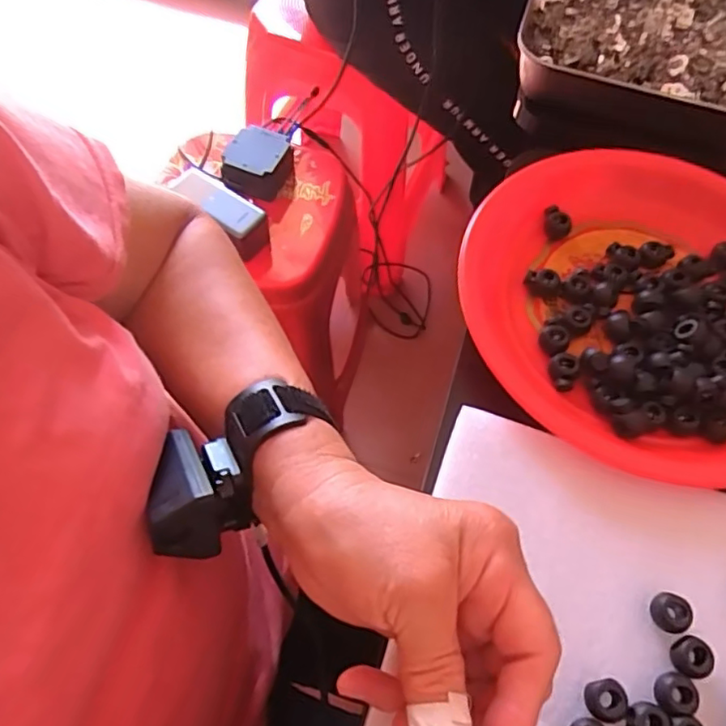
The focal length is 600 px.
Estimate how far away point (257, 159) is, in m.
0.799
